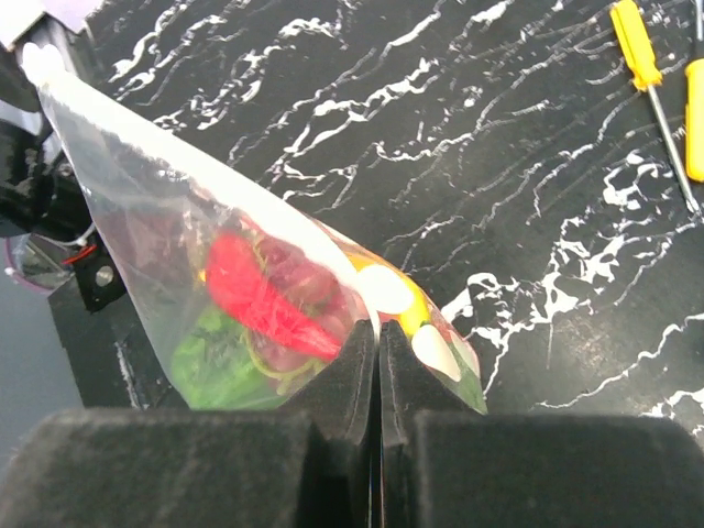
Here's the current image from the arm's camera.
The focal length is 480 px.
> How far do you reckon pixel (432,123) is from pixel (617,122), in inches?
5.4 inches
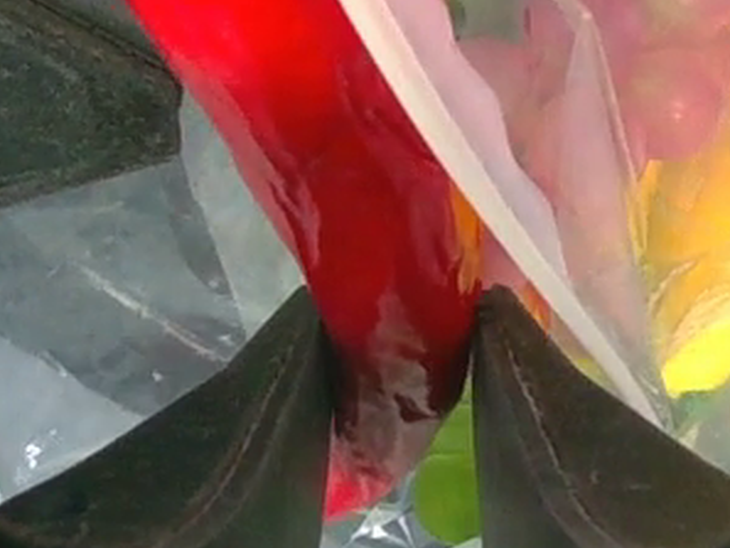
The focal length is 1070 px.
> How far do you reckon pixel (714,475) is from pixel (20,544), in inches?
2.2 inches
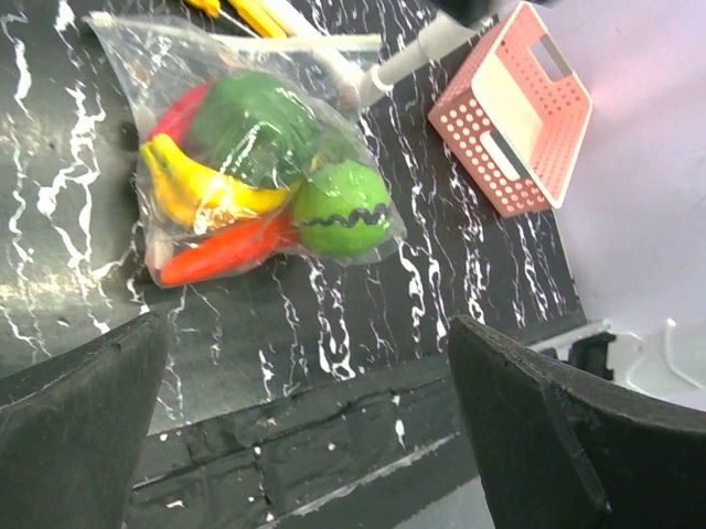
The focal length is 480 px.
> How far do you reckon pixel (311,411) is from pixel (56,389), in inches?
14.8 inches
